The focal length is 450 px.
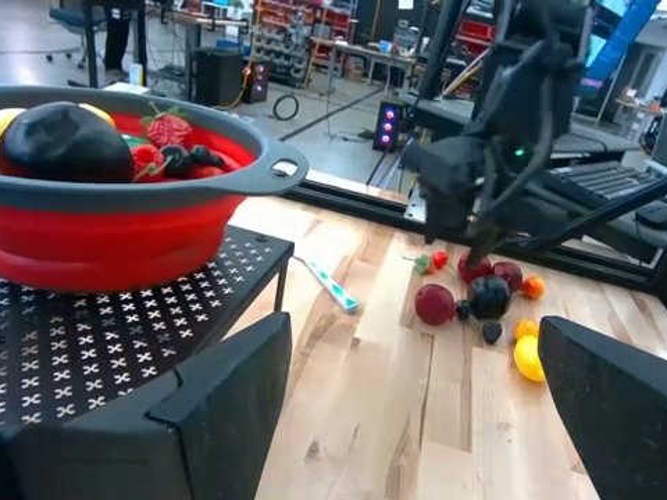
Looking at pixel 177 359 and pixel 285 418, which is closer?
pixel 177 359

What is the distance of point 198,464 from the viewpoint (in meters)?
0.065

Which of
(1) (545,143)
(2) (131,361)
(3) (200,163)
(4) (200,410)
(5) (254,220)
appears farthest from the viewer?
(5) (254,220)

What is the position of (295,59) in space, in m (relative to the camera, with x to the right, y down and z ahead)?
(-0.304, -1.562, 3.726)

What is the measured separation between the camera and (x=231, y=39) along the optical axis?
359.6 centimetres

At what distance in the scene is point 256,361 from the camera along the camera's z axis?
85mm

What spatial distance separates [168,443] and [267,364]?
0.033 metres

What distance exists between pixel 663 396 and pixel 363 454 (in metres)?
0.270

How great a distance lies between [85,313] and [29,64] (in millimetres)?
3688

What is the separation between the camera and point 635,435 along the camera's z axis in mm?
68

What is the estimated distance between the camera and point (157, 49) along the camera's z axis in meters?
3.625

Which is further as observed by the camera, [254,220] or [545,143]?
[254,220]

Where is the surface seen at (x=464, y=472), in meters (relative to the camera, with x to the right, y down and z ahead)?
(0.091, 0.154, 0.300)

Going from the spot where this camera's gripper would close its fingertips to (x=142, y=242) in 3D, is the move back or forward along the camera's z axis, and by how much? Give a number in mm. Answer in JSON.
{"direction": "forward", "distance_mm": 120}

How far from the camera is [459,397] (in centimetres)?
35.4

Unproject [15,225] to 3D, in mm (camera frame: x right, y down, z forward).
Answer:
(-133, -10, 201)

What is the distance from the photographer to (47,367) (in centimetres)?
20.8

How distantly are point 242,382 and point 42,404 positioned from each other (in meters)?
0.157

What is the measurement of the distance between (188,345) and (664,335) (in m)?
0.568

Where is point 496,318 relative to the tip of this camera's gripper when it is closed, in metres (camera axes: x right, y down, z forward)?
(0.150, 0.052, 0.348)

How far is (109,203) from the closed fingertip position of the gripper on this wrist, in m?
0.146

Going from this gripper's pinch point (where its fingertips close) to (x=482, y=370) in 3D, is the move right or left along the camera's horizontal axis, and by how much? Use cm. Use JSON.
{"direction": "right", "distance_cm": 11.1}

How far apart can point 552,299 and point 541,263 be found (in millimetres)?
100

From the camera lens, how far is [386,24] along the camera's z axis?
350.3 centimetres

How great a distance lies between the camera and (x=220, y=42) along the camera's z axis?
3.595 meters

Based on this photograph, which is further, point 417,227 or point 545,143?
point 417,227

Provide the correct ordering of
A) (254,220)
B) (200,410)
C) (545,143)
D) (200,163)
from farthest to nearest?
(254,220) > (545,143) > (200,163) > (200,410)
